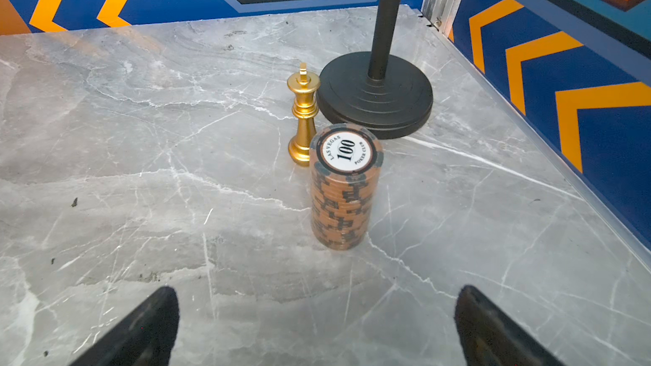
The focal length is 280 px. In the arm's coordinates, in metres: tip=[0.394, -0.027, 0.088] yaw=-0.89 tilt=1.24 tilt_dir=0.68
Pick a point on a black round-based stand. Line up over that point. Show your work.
Black round-based stand: at (376, 99)
Going straight down, the gripper lands at: (317, 353)
Gap right in the image ≈ 0.054 m
Gap up in the image ≈ 0.181 m
Image right, in the arm's axes = (cos(yaw), sin(yaw)) = (cos(-0.89), sin(-0.89)) = (0.629, -0.777)
Image up, in the arm's axes = (-sin(yaw), cos(yaw)) = (0.777, 0.629)
Move = gap right × image right + gap up × image up = 0.054 × (0.629, -0.777) + 0.181 × (0.777, 0.629) = (0.175, 0.072) m
Target = tip + move = (0.394, -0.027) + (0.175, 0.072) = (0.569, 0.045) m
Length of the move = √(0.175² + 0.072²) = 0.189 m
Lined up before the move (within 0.02 m)? 0.189 ≥ 0.02, so no
